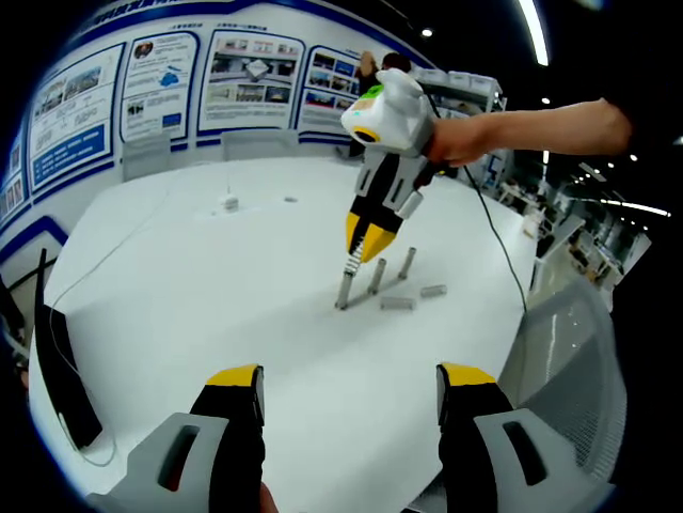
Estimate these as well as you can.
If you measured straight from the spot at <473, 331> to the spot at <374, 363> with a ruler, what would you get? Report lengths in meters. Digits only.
0.177
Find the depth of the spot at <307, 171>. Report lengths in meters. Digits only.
0.861
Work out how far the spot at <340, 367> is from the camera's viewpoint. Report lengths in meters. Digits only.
0.226
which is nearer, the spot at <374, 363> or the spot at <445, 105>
spot at <374, 363>
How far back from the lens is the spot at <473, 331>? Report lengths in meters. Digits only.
0.299
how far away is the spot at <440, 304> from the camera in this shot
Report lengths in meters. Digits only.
0.342
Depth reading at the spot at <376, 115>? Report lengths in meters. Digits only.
0.162
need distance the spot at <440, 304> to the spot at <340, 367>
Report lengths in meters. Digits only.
0.201
